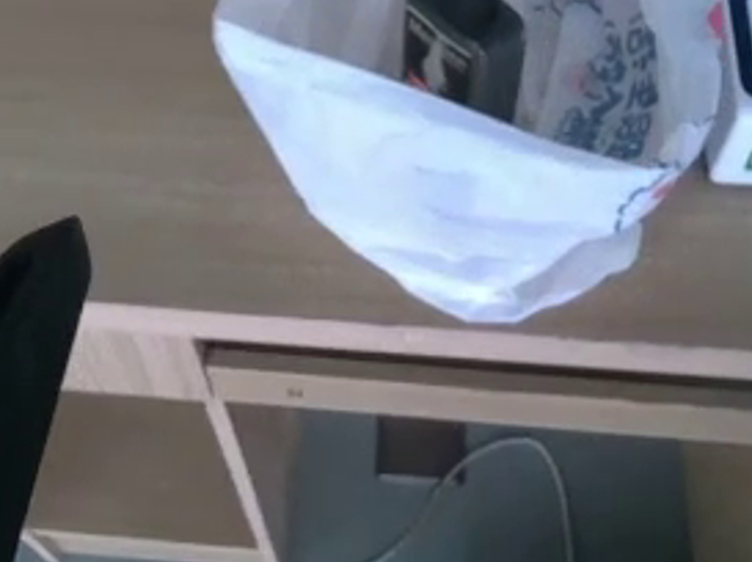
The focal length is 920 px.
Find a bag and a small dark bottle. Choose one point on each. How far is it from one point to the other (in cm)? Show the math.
Bag: at (491, 207), depth ≈ 42.7 cm
Small dark bottle: at (461, 26), depth ≈ 44.9 cm
Difference across the image ≈ 9.2 cm
Depth difference = 44.9 − 42.7 = 2.2 cm
Straight-line distance = √(difference across the image² + depth difference²) = √(9.2² + 2.2²) = 9.5 cm
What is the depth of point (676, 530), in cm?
112.0
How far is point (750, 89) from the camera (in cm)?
48.4
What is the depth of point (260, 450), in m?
0.82
